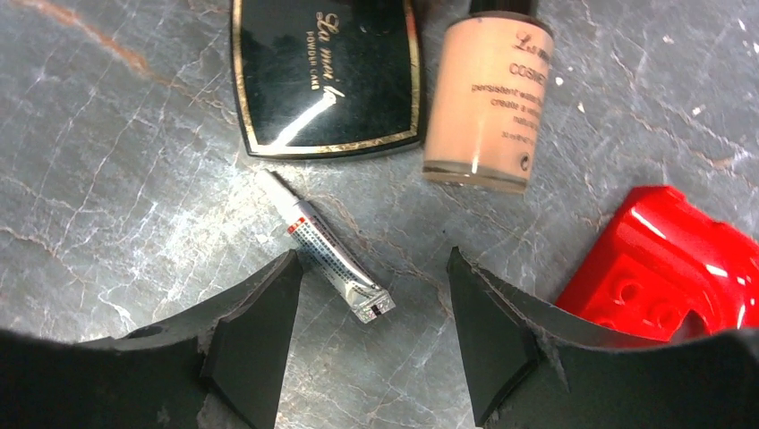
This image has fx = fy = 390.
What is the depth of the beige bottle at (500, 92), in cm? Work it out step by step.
Real span ≈ 3.5 cm
Edge pixels: (437, 82), (544, 100)
Apparent span = √((544 - 437)² + (100 - 82)²) = 109 px
Depth = focal length × real span / apparent span = 390 × 3.5 / 109 = 12.5 cm
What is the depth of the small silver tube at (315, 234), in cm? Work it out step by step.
Real span ≈ 7.2 cm
Edge pixels: (262, 170), (380, 314)
Apparent span = √((380 - 262)² + (314 - 170)²) = 186 px
Depth = focal length × real span / apparent span = 390 × 7.2 / 186 = 15.1 cm
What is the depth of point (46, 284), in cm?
15.5
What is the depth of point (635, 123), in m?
0.15
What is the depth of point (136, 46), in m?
0.15
